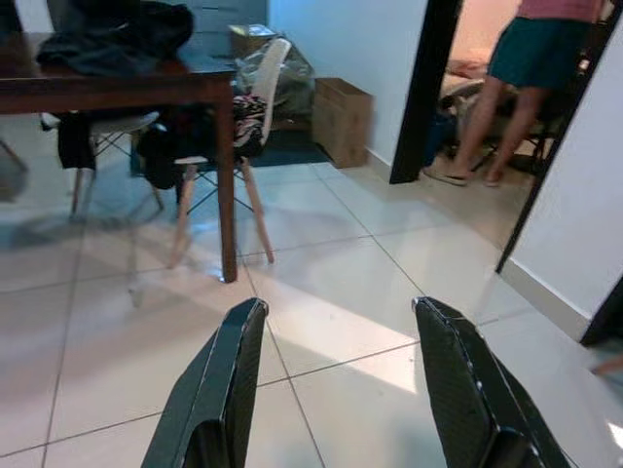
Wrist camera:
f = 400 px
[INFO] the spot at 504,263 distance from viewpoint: 56 inches
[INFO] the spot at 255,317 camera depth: 4 inches
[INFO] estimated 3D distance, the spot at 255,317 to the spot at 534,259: 57 inches
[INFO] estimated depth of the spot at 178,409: 3 inches
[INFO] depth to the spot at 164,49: 40 inches
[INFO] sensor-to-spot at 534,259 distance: 52 inches
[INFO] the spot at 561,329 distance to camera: 49 inches
